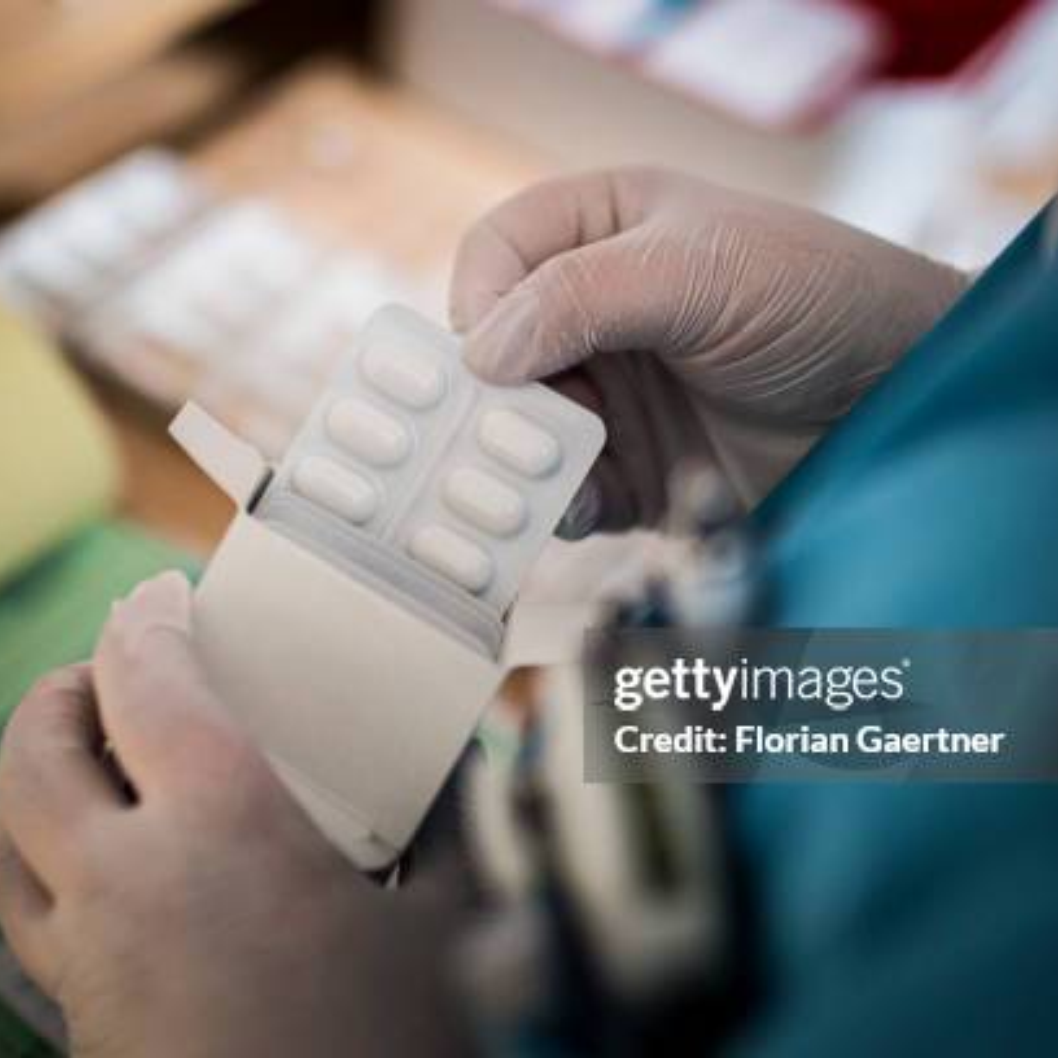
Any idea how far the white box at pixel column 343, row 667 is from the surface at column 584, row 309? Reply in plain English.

A straight line from the white box at pixel column 343, row 667 to the surface at column 584, row 309 would be 0.098 meters long.

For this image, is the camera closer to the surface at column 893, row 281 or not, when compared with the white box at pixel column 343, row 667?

nope

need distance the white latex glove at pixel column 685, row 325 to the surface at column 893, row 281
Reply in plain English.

The actual distance between the white latex glove at pixel column 685, row 325 and the surface at column 893, row 281 is close to 0.054 meters.

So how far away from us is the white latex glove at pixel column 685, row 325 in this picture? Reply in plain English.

The z-distance from the camera to the white latex glove at pixel column 685, row 325 is 0.451 meters.

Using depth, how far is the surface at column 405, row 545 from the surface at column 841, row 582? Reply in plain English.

The real-world distance between the surface at column 405, row 545 and the surface at column 841, row 582 is approximately 0.098 meters.

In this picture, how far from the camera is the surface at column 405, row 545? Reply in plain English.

Looking through the camera, the surface at column 405, row 545 is about 0.409 meters away.

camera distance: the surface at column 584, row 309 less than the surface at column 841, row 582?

nope

